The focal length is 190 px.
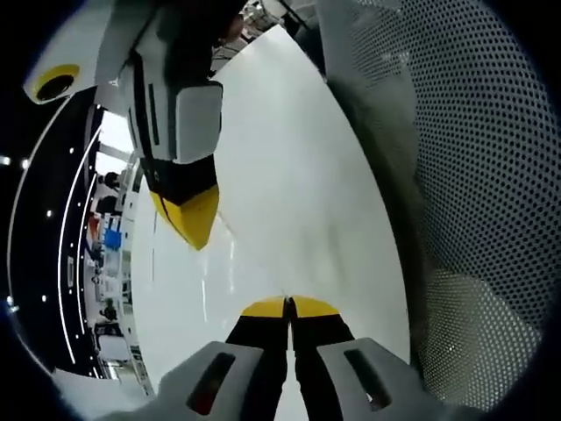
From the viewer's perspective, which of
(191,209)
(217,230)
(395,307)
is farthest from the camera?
(217,230)

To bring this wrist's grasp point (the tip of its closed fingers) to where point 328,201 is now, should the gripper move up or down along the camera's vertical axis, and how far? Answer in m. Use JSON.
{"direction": "up", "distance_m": 0.060}

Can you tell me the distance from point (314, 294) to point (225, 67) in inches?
28.97

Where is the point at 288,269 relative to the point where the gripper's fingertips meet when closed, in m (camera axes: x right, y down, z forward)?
(0.006, 0.004, 0.047)

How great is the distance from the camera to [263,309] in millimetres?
89

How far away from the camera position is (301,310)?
0.288ft

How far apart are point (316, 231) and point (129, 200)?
106.68 inches

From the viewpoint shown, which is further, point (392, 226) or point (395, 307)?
point (392, 226)

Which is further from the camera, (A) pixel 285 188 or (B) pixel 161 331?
(B) pixel 161 331

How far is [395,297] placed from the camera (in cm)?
10.9

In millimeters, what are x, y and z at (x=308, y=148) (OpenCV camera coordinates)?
(25, -67, 189)

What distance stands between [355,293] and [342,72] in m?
0.216

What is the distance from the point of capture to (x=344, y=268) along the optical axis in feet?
0.460

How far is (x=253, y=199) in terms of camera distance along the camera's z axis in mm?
222

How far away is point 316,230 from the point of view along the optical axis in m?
0.163

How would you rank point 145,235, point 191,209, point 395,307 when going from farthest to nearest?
point 145,235, point 395,307, point 191,209

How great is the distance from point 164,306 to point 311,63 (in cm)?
60.0

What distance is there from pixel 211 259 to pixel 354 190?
21.2 cm

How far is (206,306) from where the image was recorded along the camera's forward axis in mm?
239

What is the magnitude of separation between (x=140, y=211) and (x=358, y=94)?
1.032m

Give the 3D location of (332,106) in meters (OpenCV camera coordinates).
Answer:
(0.054, -0.120, 0.182)

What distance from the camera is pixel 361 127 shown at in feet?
0.539

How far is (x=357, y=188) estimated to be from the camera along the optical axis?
149 mm

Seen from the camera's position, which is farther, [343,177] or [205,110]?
[343,177]

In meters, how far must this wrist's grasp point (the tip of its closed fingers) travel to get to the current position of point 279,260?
0.056

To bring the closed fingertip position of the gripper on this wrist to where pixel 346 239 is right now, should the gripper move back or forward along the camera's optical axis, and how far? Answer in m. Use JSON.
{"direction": "forward", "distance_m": 0.021}

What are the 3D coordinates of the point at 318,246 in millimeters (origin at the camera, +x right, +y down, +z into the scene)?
(29, 30, 159)
